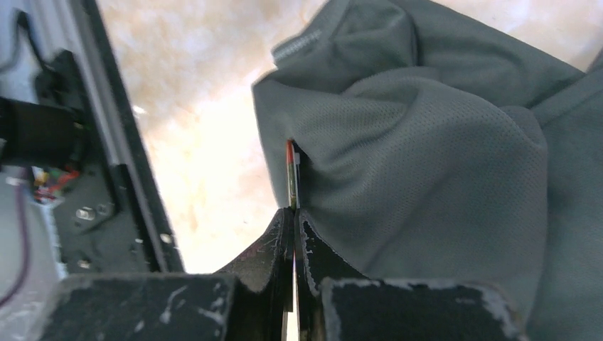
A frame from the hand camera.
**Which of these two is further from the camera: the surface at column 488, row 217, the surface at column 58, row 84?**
The surface at column 58, row 84.

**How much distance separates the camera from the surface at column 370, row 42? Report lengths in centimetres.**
Roughly 18 centimeters.

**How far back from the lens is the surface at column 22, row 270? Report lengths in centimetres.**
Roughly 36 centimeters.

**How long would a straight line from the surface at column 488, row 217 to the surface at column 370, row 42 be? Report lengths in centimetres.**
Roughly 11 centimeters.

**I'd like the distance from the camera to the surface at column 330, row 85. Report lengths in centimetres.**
Roughly 19 centimeters.

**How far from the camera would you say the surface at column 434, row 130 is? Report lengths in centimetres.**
Roughly 11 centimeters.

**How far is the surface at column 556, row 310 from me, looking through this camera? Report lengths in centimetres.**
Roughly 15 centimeters.

